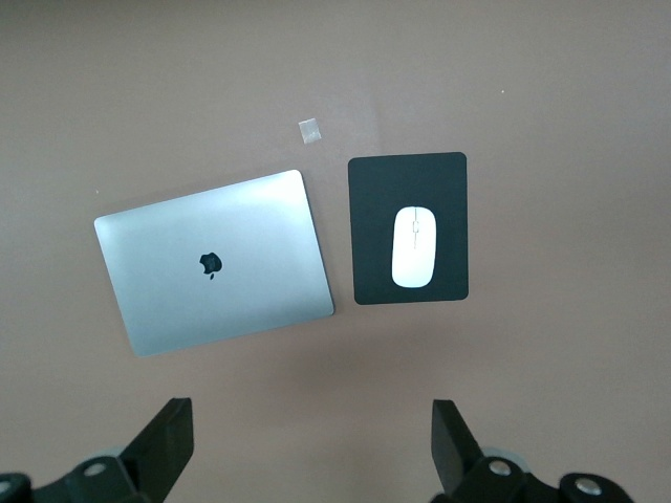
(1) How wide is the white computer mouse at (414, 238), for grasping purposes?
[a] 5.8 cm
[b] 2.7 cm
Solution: a
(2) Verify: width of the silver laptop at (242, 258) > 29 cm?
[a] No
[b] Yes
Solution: a
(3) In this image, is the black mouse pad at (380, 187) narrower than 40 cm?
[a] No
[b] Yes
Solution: b
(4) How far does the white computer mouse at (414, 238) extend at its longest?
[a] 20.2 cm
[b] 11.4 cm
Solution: b
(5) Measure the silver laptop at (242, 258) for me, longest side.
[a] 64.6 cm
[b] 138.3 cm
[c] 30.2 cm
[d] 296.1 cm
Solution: c
